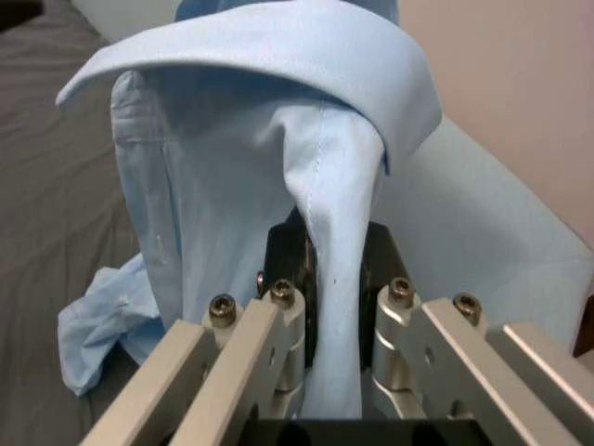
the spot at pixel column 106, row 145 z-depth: 0.663 meters
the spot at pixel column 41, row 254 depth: 0.523 meters
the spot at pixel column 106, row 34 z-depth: 0.926 meters
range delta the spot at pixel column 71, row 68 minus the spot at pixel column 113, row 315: 0.292 meters
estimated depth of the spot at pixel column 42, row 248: 0.528 meters
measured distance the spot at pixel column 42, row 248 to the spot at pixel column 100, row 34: 0.590 meters
